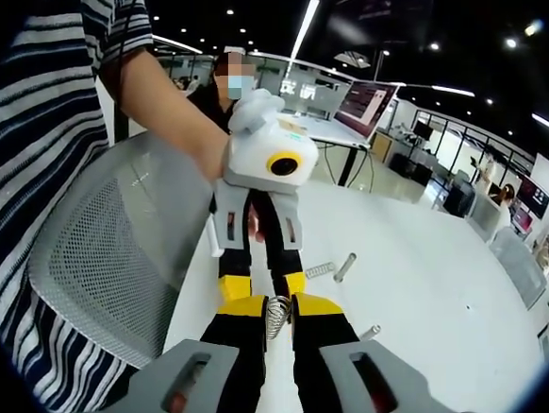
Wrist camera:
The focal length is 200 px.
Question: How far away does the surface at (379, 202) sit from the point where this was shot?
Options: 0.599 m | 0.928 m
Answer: 0.599 m

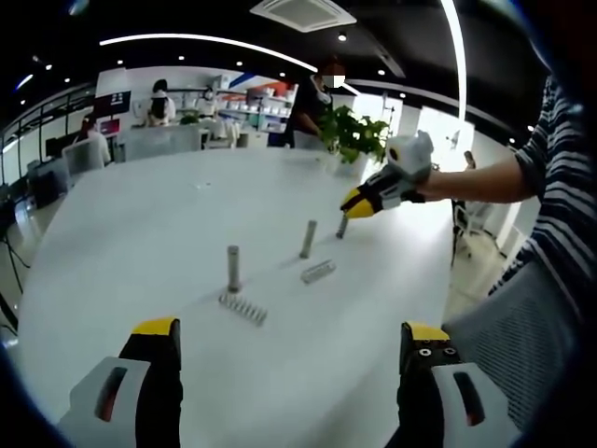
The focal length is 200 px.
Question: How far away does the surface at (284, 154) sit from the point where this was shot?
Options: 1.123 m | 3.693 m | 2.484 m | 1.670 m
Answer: 1.123 m

